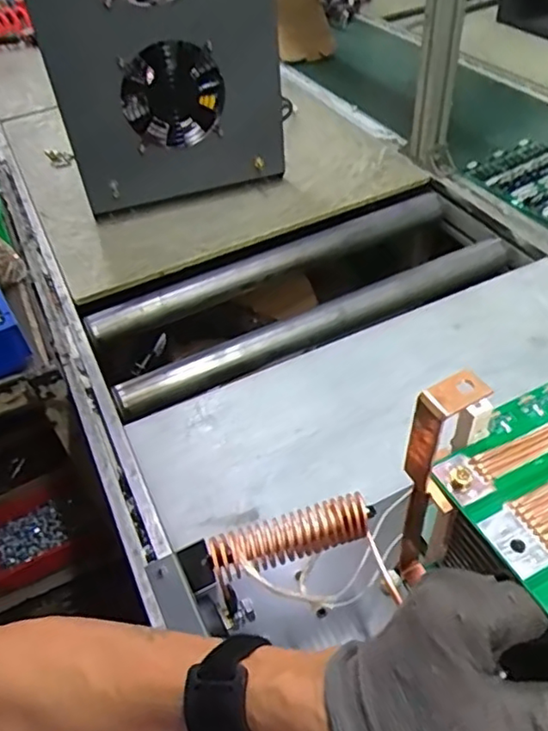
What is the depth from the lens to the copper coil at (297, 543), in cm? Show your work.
Edges: (209, 562), (369, 512)
True size across the line of sight ≈ 11.9 cm
Size in the image = √((369 − 209)² + (562 − 512)²) = 168 px
Focal length ≈ 600 px
Depth = focal length × true size / size in the image = 600 × 11.9 / 168 = 42.5 cm
